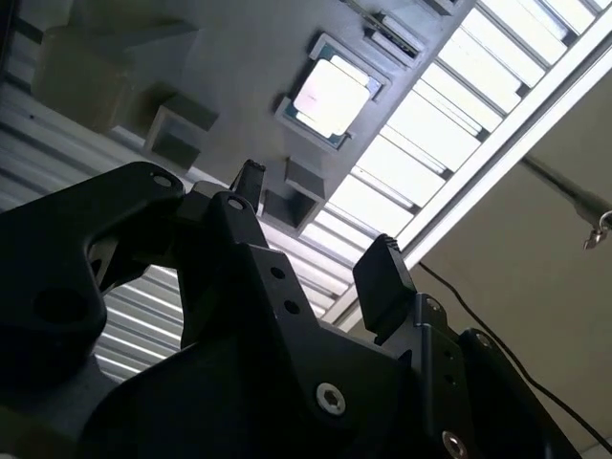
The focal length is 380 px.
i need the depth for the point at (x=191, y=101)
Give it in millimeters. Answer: 272
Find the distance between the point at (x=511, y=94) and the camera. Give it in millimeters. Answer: 279
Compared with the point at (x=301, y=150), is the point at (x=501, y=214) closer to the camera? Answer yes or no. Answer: no
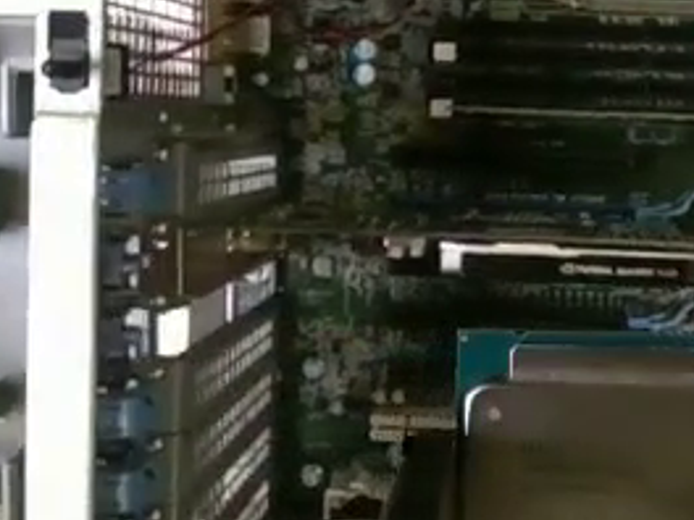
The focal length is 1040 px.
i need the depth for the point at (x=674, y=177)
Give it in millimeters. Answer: 379
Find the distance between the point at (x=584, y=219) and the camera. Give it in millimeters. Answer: 383
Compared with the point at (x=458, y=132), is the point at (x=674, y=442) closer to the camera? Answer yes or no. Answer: yes
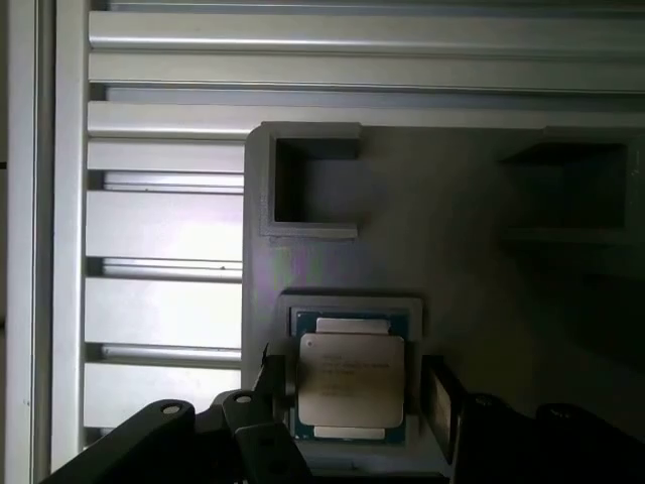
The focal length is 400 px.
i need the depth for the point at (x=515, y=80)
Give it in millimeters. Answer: 173
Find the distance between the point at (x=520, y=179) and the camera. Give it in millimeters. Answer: 167
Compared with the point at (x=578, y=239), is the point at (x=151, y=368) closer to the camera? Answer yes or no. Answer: no
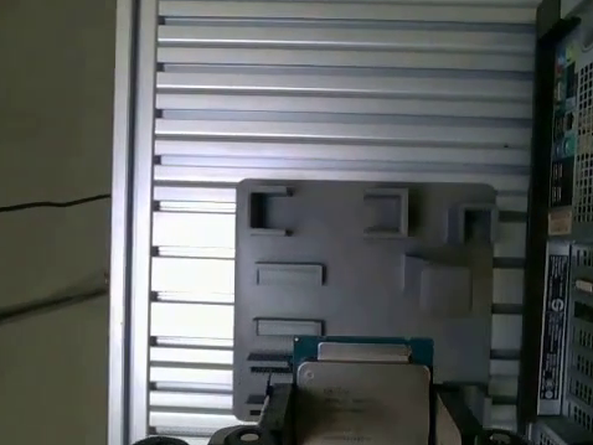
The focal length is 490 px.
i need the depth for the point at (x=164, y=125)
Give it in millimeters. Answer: 436
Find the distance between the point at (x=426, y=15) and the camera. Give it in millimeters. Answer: 419
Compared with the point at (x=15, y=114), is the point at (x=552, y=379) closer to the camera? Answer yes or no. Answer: yes
